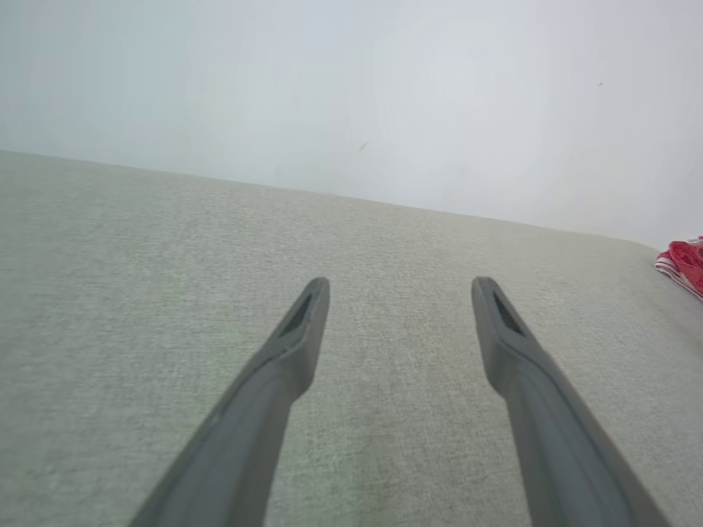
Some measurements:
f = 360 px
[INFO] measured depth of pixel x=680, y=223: 73.5cm
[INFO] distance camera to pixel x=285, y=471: 13.2cm
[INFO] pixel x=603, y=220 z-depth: 70.2cm
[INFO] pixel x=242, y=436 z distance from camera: 6.4cm
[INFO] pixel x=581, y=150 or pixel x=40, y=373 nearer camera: pixel x=40, y=373
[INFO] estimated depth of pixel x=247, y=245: 23.7cm
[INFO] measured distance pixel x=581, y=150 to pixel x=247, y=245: 63.5cm
